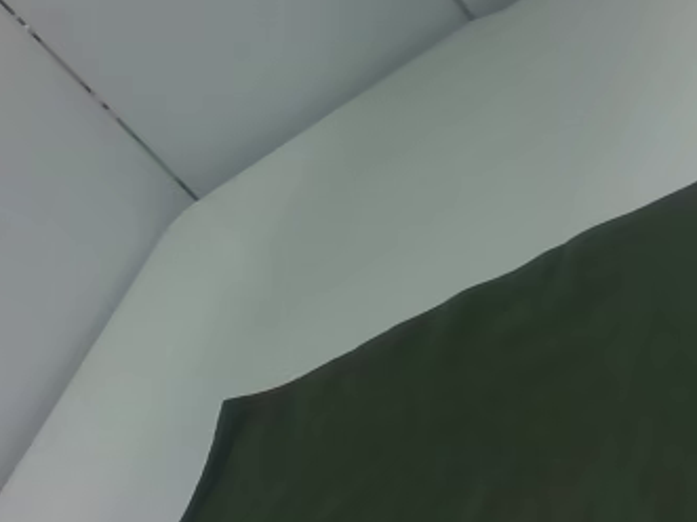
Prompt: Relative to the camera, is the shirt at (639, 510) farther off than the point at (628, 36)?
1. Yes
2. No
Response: 2

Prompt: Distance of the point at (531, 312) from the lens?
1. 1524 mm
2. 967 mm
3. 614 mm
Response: 3

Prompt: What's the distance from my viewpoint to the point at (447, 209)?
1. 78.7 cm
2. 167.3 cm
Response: 1

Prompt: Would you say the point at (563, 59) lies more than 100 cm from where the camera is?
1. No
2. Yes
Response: 1

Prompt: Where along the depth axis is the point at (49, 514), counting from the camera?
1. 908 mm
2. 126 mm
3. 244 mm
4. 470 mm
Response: 1

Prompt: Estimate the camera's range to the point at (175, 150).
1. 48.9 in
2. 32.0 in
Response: 1

